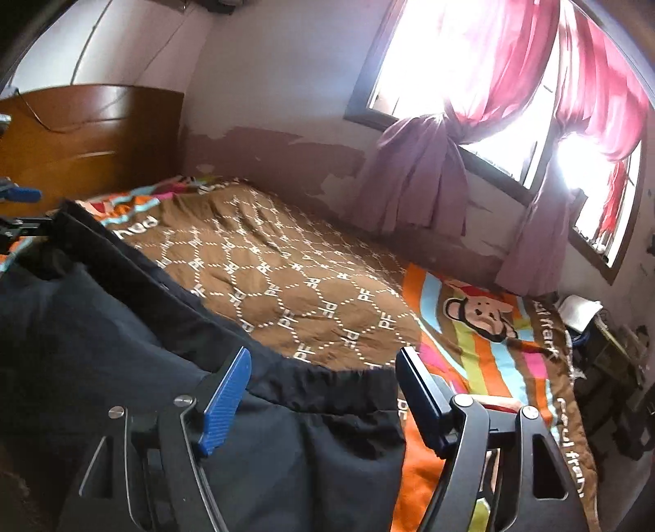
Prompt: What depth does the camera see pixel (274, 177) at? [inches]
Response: roughly 41.3in

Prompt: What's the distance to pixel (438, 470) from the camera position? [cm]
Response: roughly 22.6cm

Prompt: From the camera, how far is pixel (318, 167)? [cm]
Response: roughly 98.6cm

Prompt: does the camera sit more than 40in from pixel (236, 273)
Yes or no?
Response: no

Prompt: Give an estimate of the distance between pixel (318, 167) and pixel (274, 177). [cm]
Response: roughly 21.0cm

